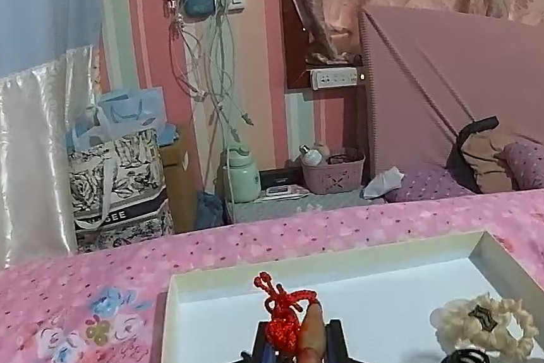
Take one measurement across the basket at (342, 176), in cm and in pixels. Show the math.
True size ≈ 18.6 cm
Opposite edges: (304, 177), (363, 167)
Size in the image = √((363 - 304)² + (177 - 167)²) = 60 px
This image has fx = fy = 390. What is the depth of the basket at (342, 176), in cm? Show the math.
Depth = focal length · true size / size in the image = 390 · 18.6 / 60 = 120.9 cm
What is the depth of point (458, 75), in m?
1.100
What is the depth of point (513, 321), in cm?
31.6
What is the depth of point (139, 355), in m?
0.298
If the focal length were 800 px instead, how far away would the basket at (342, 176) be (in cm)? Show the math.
Depth = focal length · true size / size in the image = 800 · 18.6 / 60 = 248.0 cm
